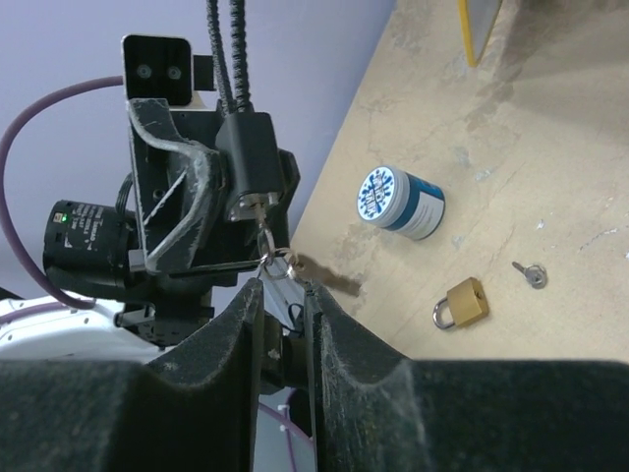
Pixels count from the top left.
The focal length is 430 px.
Advance the TCP 5.7 cm along its approach direction: would it remain short of the thin metal key at <533, 272>?
yes
How far ahead along the tool axis is the brass padlock at <466, 302> from the TCP? Reply in plain English.
It's 12 cm.
How far left or right should I steer the arm to line up with the thin metal key at <533, 272>? Reply in plain English.
For the thin metal key at <533, 272>: 20 cm right.
Which way is the brass padlock at <466, 302> from the gripper, left or right? Reply in plain English.
The answer is right.
